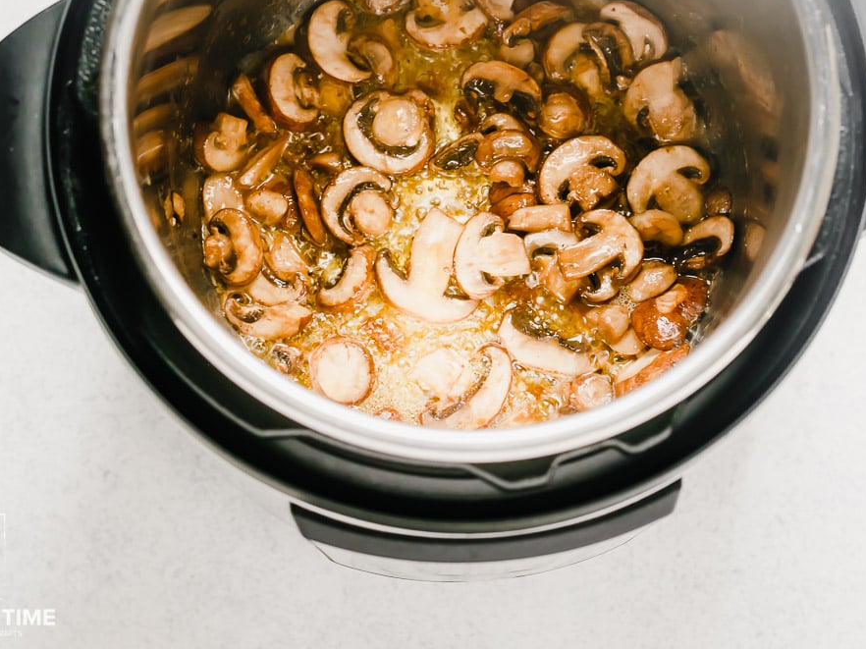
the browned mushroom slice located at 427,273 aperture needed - 38 mm
